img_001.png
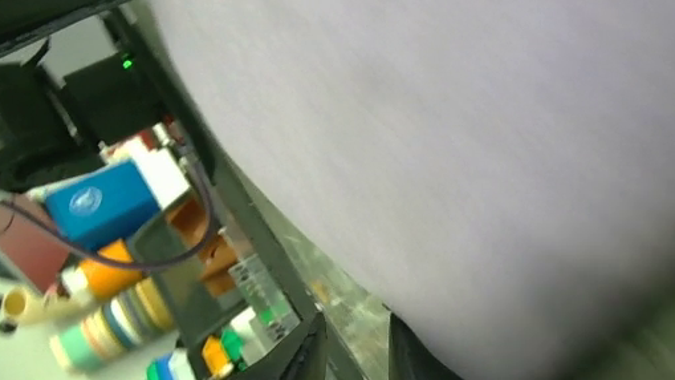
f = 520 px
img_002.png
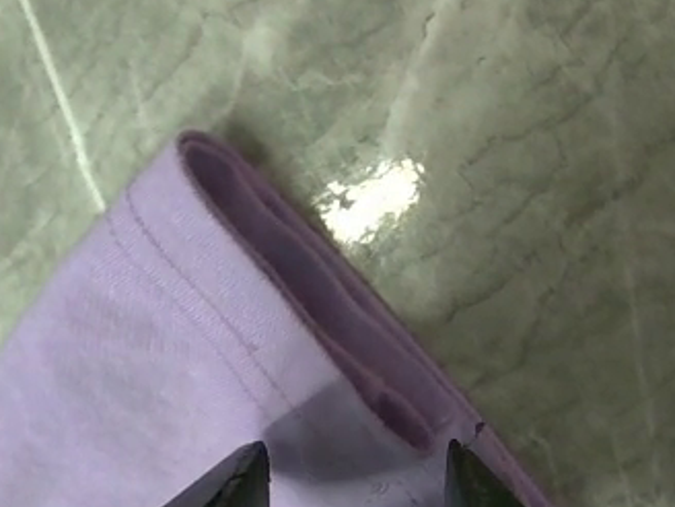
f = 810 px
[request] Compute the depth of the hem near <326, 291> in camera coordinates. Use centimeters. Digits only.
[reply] 15
